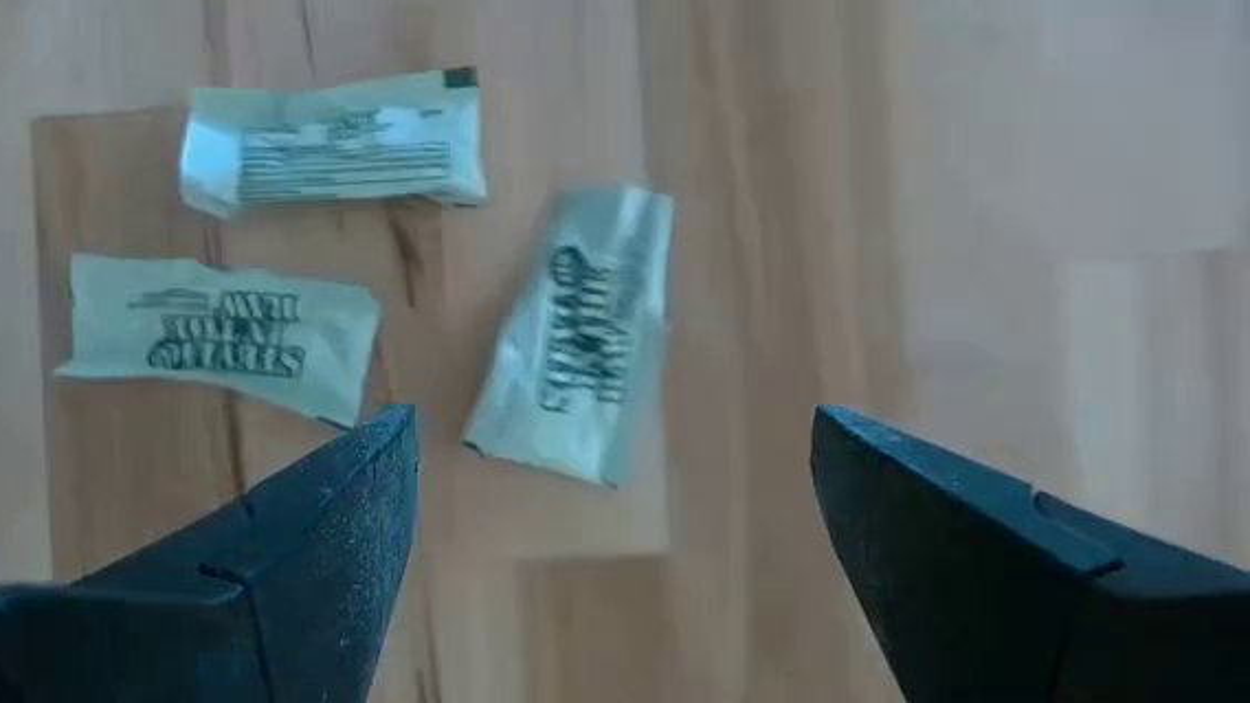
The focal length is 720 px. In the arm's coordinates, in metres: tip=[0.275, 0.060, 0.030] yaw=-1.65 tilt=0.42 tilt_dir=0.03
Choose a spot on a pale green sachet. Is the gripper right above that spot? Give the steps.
Pale green sachet: pixel (374, 139)
Going straight down, the gripper lands at: (617, 409)
Offset right in the image ≈ -0.050 m
Offset up in the image ≈ 0.055 m
Image right, in the arm's axes = (cos(yaw), sin(yaw)) = (cos(-1.65), sin(-1.65)) = (-0.079, -0.997)
Image up, in the arm's axes = (-sin(yaw), cos(yaw)) = (0.997, -0.079)
Move = offset right × image right + offset up × image up = -0.050 × (-0.079, -0.997) + 0.055 × (0.997, -0.079) = (0.059, 0.046) m
Target = tip + move = (0.275, 0.060) + (0.059, 0.046) = (0.334, 0.106) m
Distance to move = √(0.059² + 0.046²) = 0.075 m
Lined up (within 0.02 m)? 0.075 ≥ 0.02, so no
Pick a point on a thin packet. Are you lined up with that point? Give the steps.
Thin packet: pixel (570, 398)
Going straight down, the gripper lands at: (617, 409)
Offset right in the image ≈ -0.009 m
Offset up in the image ≈ 0.002 m
Image right, in the arm's axes = (cos(yaw), sin(yaw)) = (cos(-1.65), sin(-1.65)) = (-0.079, -0.997)
Image up, in the arm's axes = (-sin(yaw), cos(yaw)) = (0.997, -0.079)
Move = offset right × image right + offset up × image up = -0.009 × (-0.079, -0.997) + 0.002 × (0.997, -0.079) = (0.003, 0.009) m
Target = tip + move = (0.275, 0.060) + (0.003, 0.009) = (0.278, 0.069) m
Distance to move = √(0.003² + 0.009²) = 0.009 m
Lined up (within 0.02 m)? 0.009 < 0.02, so yes
